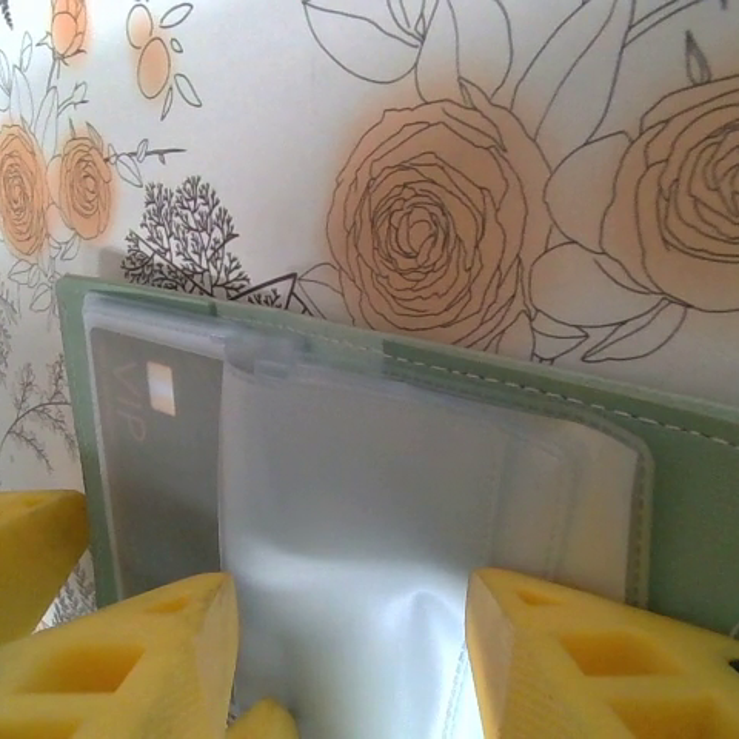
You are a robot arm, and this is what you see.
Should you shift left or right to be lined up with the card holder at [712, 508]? Right.
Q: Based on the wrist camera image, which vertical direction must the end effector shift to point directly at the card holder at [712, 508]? Up.
